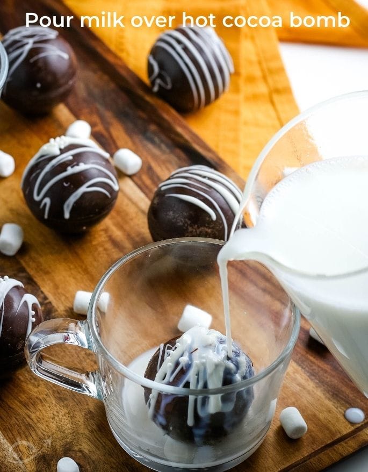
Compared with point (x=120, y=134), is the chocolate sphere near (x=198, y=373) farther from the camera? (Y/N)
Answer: N
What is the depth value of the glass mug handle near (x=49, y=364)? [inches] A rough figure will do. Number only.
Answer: 21
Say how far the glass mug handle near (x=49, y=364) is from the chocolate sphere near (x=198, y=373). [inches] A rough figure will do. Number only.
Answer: 3
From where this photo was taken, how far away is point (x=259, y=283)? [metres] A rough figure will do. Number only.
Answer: 0.57
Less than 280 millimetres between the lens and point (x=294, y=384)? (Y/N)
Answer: N
